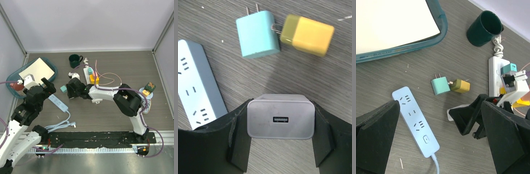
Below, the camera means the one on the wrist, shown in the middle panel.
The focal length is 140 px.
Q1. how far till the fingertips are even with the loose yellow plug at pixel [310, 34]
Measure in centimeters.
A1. 3.3 centimeters.

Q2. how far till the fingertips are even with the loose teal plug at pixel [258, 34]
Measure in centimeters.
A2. 5.7 centimeters.

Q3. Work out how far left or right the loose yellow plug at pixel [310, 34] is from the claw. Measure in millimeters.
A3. Right by 25 millimeters.

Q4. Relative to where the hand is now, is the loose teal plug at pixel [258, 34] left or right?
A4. Left.

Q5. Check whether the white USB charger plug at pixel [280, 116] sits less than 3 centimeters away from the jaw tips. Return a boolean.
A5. False

